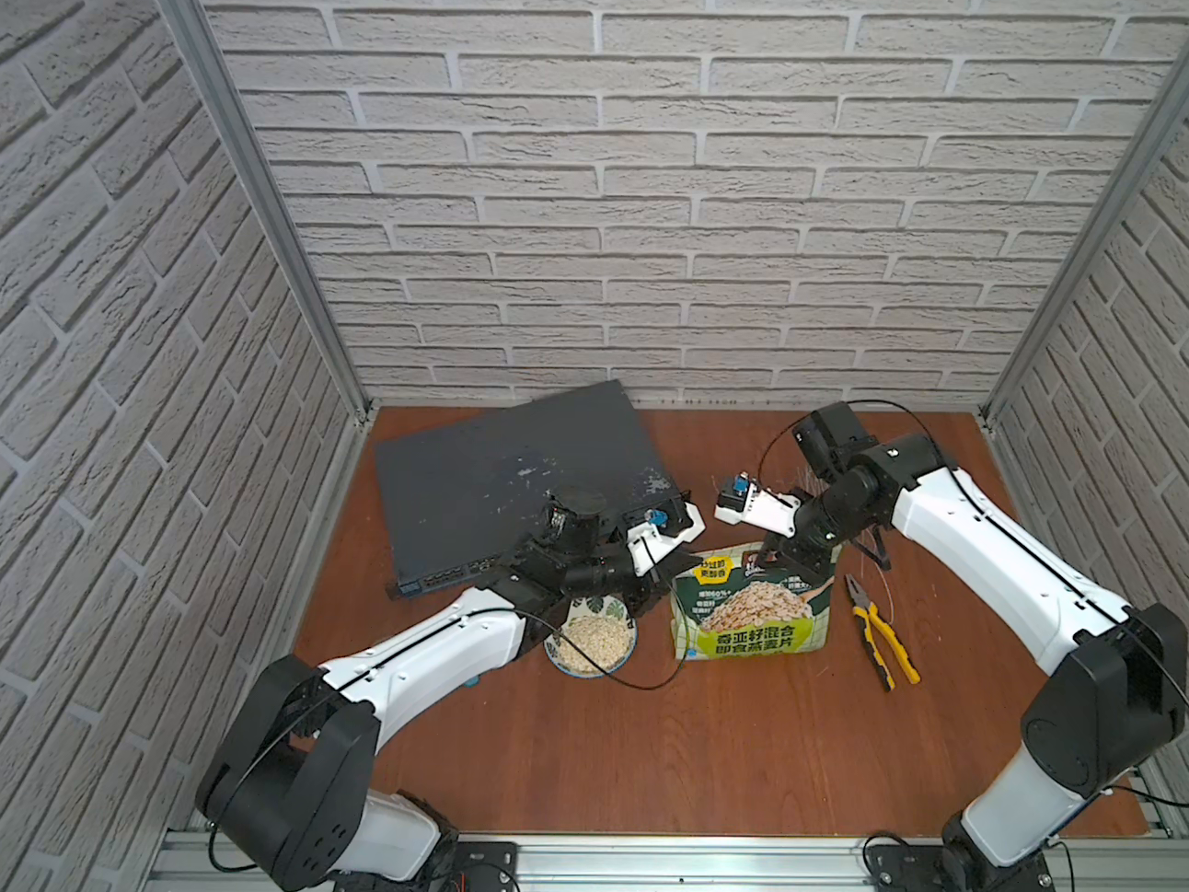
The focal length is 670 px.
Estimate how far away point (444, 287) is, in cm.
108.0
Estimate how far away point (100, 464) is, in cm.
66.8
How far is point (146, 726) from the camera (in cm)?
74.3
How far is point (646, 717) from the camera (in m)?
0.873
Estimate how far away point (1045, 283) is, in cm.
106.5
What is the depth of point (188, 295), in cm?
80.2
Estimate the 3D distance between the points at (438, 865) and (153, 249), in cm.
72.7
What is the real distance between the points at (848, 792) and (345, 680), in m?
0.633
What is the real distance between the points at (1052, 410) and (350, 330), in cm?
118.9
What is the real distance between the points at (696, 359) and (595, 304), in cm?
20.9
